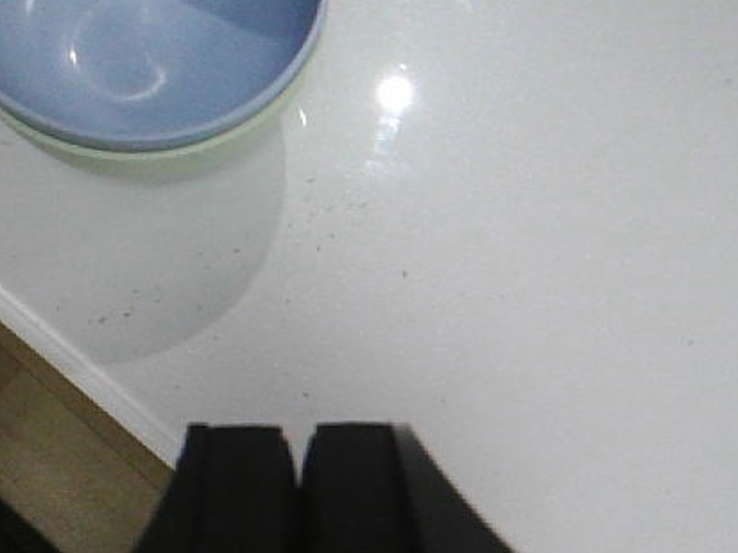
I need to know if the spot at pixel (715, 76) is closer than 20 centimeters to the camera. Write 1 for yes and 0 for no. 0
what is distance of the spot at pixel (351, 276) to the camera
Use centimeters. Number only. 34.1
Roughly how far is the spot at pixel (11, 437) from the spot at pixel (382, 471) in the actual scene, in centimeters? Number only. 113.2
